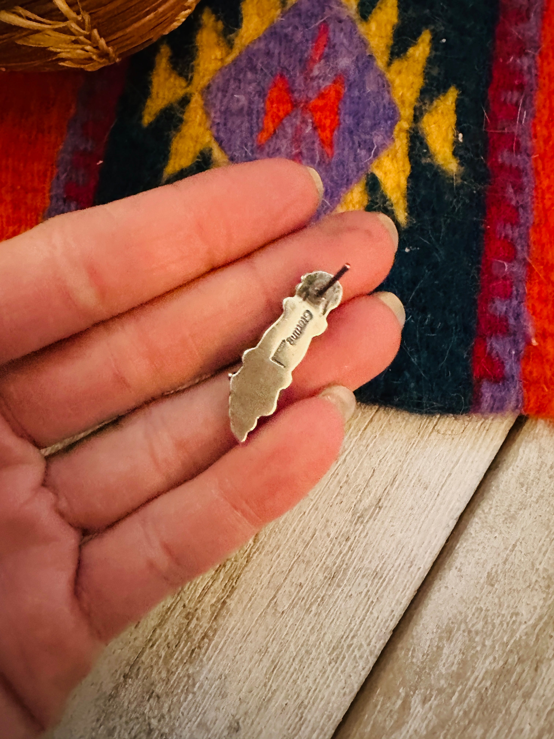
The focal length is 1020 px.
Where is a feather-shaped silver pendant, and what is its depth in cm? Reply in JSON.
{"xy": [281, 350], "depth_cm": 19.8}
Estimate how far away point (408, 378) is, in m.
0.220
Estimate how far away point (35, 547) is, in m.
0.200
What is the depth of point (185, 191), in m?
0.203
